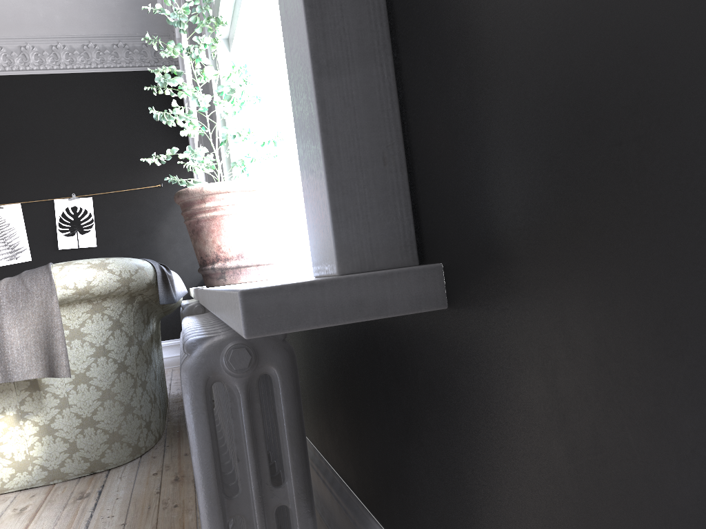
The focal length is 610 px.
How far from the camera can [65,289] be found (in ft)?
9.89

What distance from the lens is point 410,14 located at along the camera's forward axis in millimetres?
887

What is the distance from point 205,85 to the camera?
141 inches

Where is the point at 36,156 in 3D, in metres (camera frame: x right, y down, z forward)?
(-3.56, -1.36, 6.88)

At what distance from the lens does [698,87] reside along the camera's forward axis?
43 cm

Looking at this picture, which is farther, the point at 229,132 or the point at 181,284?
the point at 181,284

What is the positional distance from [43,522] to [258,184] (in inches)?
70.5

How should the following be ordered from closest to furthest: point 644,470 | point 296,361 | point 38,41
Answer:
point 644,470, point 296,361, point 38,41

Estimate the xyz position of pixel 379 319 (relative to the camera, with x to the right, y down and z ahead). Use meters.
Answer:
(0.05, 0.09, 1.21)

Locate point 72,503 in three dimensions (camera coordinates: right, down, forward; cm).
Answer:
(-129, 105, 282)

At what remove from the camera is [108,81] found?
710 cm

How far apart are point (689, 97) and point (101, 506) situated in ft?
9.53

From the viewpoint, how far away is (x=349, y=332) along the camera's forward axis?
1.44m

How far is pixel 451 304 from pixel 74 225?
22.8 feet

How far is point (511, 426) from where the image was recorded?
75 centimetres

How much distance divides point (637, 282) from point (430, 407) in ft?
1.80

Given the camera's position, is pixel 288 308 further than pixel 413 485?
No

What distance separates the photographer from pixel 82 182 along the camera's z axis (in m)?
7.01

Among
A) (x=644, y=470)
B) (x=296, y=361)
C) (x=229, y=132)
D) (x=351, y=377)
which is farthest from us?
(x=229, y=132)

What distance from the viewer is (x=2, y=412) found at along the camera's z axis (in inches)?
121

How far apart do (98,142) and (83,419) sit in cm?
474

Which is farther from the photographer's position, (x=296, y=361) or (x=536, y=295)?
(x=296, y=361)

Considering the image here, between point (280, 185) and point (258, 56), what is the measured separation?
552 mm
